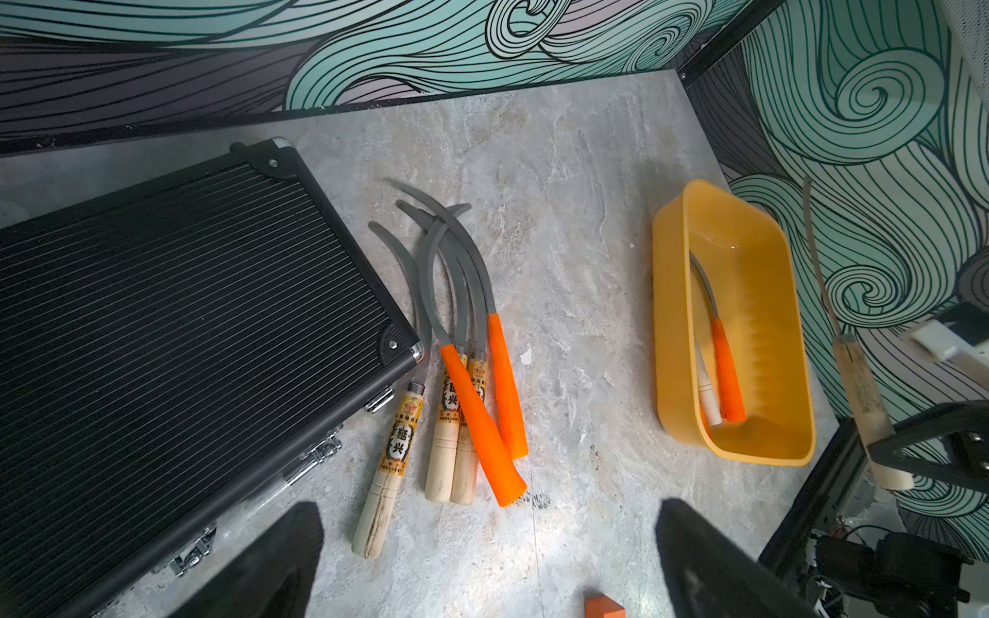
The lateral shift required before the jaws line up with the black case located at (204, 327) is 7.5 inches to the left.
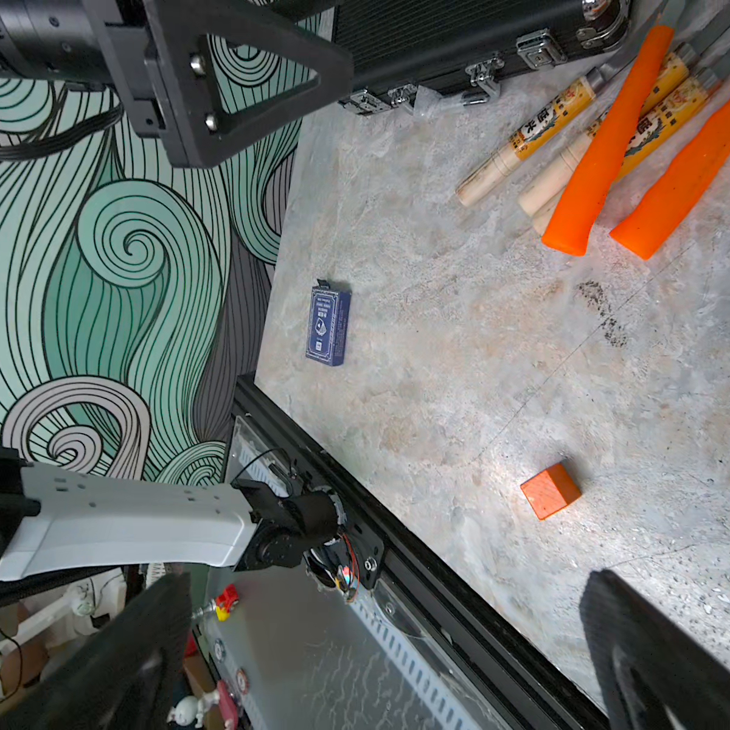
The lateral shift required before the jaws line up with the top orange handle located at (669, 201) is 7.6 inches to the right.
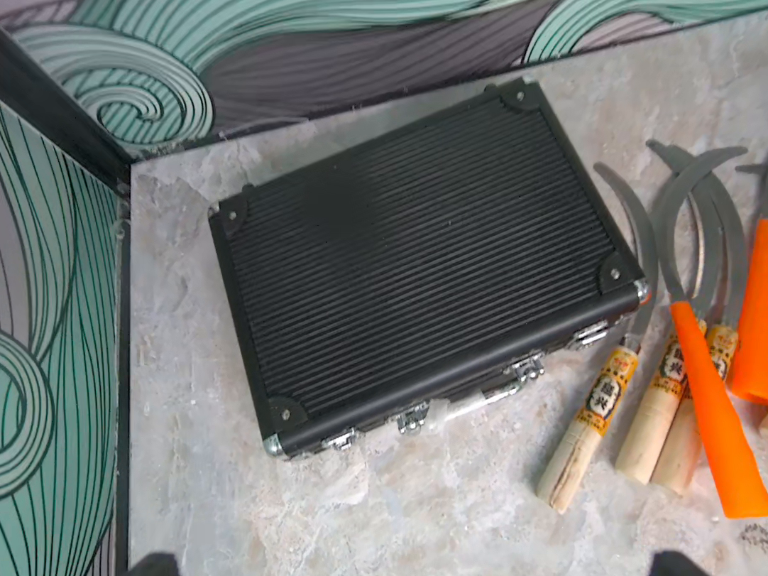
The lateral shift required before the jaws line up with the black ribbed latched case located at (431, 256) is 0.6 inches to the right.
